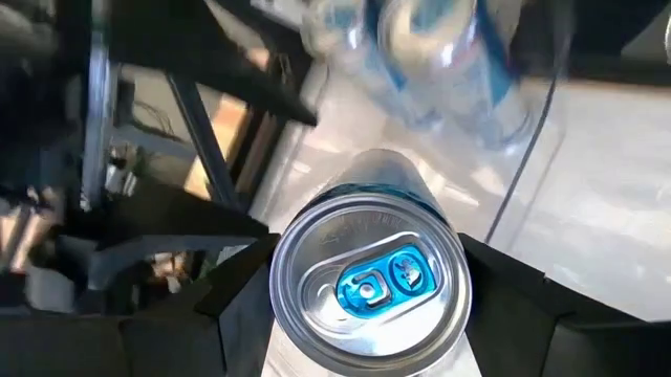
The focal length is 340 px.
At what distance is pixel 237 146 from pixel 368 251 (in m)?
0.419

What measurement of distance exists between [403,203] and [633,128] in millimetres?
231

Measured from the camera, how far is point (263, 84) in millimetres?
128

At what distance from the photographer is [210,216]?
0.173 m

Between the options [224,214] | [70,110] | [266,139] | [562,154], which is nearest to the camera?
[70,110]

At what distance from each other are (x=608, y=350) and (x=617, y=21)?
0.936 ft

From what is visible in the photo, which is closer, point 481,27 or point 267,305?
point 267,305

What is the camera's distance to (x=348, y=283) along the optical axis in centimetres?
8.5

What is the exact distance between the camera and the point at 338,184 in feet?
0.306

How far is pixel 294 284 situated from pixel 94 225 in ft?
0.371

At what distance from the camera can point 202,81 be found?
0.395 feet

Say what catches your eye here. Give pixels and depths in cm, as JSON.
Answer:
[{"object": "cans", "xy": [440, 52], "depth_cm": 16.6}]

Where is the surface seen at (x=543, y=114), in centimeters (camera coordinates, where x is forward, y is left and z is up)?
(25.6, -15.6, 5.9)

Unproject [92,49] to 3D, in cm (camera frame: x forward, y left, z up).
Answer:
(11.8, 8.6, 5.0)

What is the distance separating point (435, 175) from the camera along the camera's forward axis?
299 mm

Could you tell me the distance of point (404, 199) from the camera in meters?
0.082

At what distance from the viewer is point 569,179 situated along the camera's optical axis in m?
0.236

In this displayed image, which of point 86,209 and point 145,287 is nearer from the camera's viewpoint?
point 86,209
